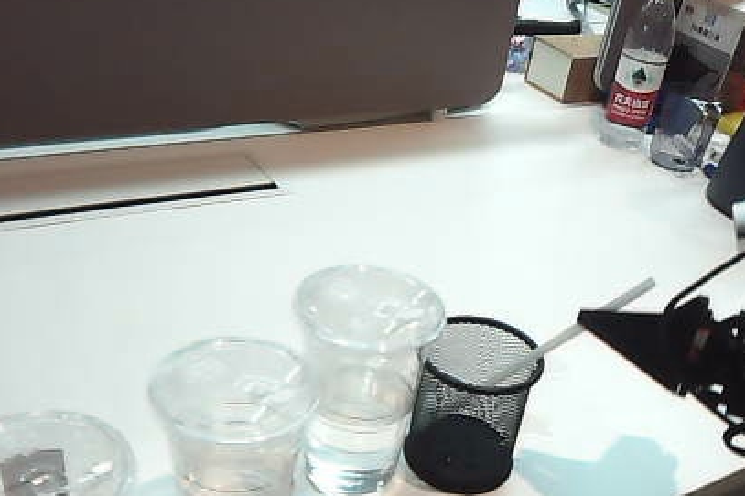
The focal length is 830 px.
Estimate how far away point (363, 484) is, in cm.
57.2
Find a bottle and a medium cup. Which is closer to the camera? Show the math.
Bottle: pixel (648, 43), depth ≈ 116.7 cm
Medium cup: pixel (26, 489), depth ≈ 42.3 cm
Depths: 42.3 < 116.7
Closer to the camera: medium cup
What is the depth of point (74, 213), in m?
0.845
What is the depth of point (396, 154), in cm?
108.6
